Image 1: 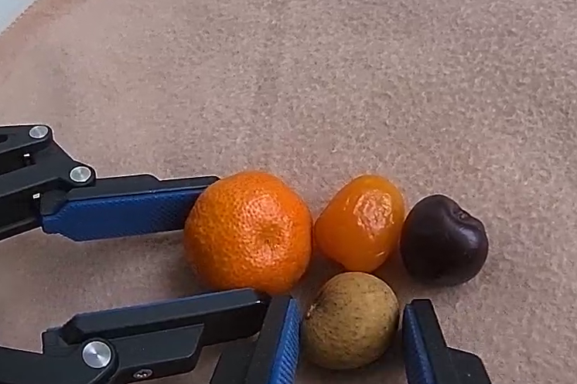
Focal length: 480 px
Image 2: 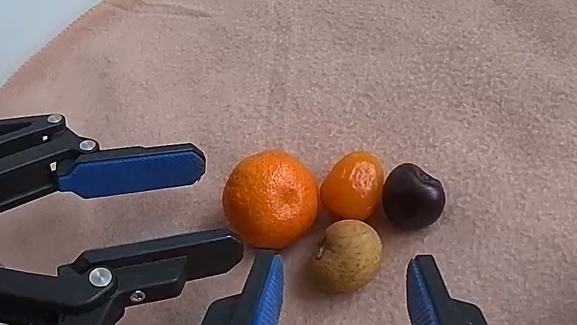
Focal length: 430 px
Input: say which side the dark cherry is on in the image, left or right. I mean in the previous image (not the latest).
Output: right
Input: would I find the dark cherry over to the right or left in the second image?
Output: right
